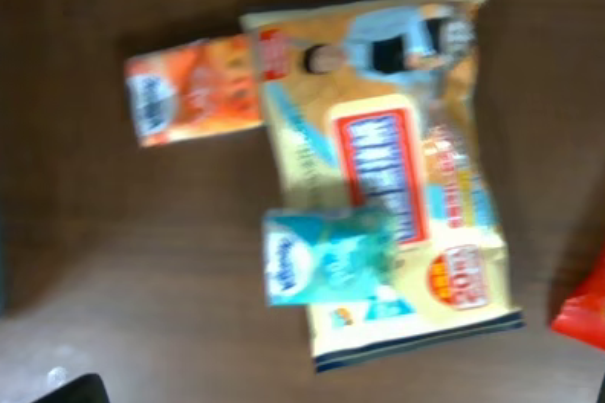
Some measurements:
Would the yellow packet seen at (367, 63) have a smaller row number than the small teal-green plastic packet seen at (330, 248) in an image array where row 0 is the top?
Yes.
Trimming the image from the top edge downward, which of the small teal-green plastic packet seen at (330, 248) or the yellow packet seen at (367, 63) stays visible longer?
The small teal-green plastic packet.
